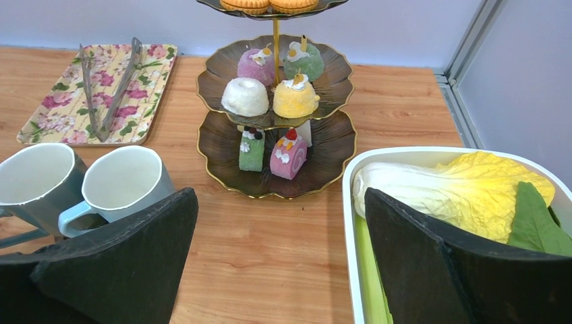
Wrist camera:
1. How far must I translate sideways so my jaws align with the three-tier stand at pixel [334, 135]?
Maybe 8.9 centimeters right.
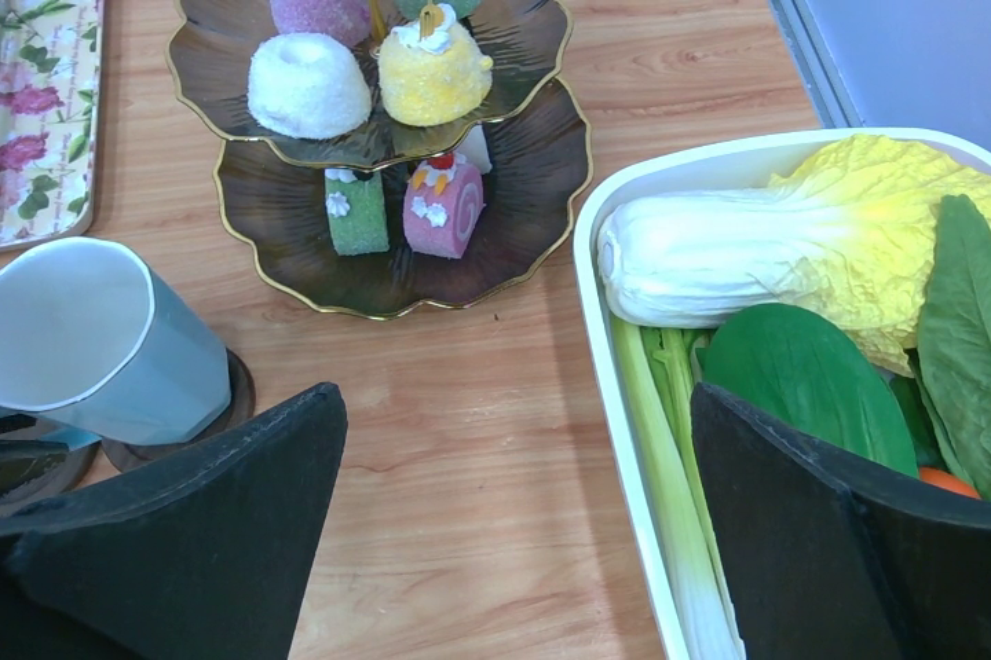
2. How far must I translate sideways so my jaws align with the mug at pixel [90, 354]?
Maybe 20.7 centimeters left.
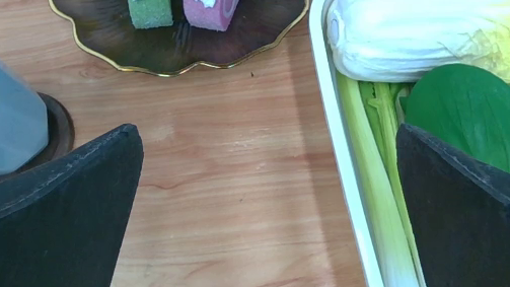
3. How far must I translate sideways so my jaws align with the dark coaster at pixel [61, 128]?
Maybe 16.7 centimeters left.
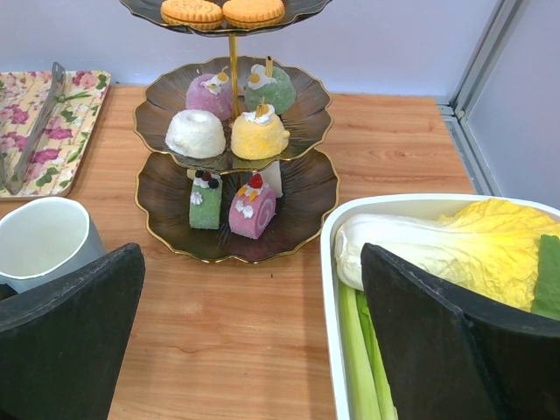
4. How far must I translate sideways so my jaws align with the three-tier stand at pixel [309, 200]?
Maybe 7.2 centimeters right.
